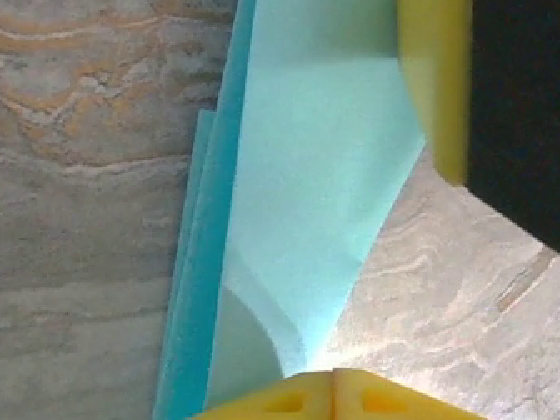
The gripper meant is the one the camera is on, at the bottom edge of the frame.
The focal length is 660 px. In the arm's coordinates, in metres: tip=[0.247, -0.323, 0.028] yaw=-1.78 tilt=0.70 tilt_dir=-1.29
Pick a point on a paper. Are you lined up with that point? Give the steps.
Paper: pixel (312, 177)
Spot straight below the gripper: (283, 375)
Error right in the image ≈ 0.005 m
Error up in the image ≈ 0.032 m
Image right, in the arm's axes = (cos(yaw), sin(yaw)) = (cos(-1.78), sin(-1.78)) = (-0.208, -0.978)
Image up, in the arm's axes = (-sin(yaw), cos(yaw)) = (0.978, -0.208)
Move = error right × image right + error up × image up = 0.005 × (-0.208, -0.978) + 0.032 × (0.978, -0.208) = (0.030, -0.012) m
New position = tip + move = (0.247, -0.323) + (0.030, -0.012) = (0.277, -0.335) m
Length of the move = √(0.030² + (-0.012)²) = 0.032 m
Lined up (within 0.02 m)? 0.032 ≥ 0.02, so no
